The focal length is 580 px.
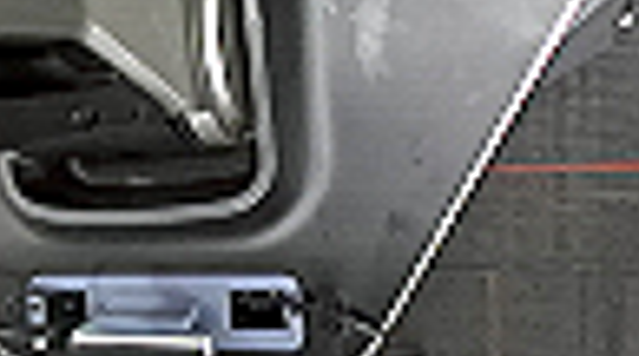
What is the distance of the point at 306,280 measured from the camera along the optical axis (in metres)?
0.409

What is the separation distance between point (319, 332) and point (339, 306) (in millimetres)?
26

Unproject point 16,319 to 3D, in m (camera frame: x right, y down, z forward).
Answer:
(-0.250, 0.118, 0.449)

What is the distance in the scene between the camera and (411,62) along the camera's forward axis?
38.1cm

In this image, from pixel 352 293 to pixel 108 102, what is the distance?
8.52 inches

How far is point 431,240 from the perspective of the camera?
394 millimetres

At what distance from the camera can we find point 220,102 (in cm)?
33.5

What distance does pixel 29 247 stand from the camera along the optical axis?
1.437ft

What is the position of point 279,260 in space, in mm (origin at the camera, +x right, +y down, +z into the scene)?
(-29, 58, 409)

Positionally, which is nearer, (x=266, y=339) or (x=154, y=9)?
(x=154, y=9)

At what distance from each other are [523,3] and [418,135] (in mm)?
100

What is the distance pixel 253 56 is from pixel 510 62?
0.158m

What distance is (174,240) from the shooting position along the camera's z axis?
1.367 ft

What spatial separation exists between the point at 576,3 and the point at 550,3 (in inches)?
0.56

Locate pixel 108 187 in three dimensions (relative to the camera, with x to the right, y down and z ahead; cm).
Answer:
(-16.9, 0.8, 44.5)

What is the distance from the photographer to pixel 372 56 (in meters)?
0.384

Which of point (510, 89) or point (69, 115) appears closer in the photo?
point (69, 115)

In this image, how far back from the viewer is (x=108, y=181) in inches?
17.90

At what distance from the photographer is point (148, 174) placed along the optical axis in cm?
45.1

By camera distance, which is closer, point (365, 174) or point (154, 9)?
point (154, 9)

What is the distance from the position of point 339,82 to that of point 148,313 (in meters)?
0.217
